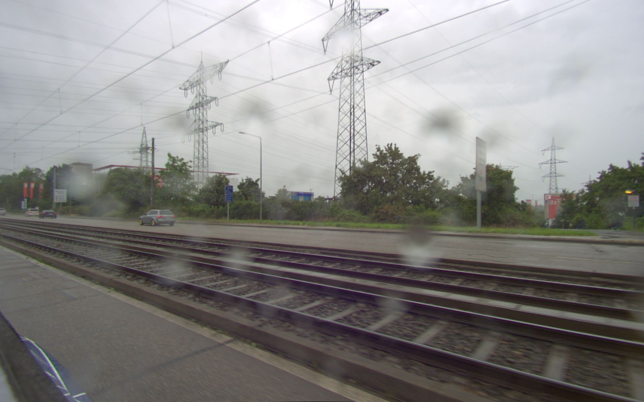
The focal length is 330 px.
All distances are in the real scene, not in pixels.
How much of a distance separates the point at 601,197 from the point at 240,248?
42.7m

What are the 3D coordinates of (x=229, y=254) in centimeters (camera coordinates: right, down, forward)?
(-311, 188, 1188)

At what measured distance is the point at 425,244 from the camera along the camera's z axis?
47.6ft

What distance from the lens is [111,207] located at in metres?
60.2

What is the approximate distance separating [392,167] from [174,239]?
89.4 ft

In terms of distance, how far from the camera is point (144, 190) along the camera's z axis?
51.4m

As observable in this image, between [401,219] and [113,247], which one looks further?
[401,219]

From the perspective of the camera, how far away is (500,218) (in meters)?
27.2

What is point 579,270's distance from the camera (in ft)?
26.4

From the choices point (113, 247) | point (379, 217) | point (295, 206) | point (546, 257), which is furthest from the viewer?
point (295, 206)

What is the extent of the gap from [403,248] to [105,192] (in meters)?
80.2

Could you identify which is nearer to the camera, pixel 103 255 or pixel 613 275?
pixel 613 275

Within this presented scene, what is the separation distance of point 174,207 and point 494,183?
4021cm

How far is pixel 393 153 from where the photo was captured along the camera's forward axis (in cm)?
3634

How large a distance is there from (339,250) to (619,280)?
7.72m

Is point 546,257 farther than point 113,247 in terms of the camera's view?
No

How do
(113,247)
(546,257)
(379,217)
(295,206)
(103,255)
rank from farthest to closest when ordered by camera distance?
1. (295,206)
2. (379,217)
3. (113,247)
4. (103,255)
5. (546,257)

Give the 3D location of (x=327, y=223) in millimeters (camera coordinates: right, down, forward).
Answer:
(1077, 2341, 33226)

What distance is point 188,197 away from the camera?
162 feet

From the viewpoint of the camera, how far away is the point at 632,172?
36969mm

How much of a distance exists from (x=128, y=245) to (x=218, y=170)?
23.1m

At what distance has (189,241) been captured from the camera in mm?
16167

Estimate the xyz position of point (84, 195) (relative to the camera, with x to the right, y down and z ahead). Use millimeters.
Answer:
(-54134, -1045, 77899)
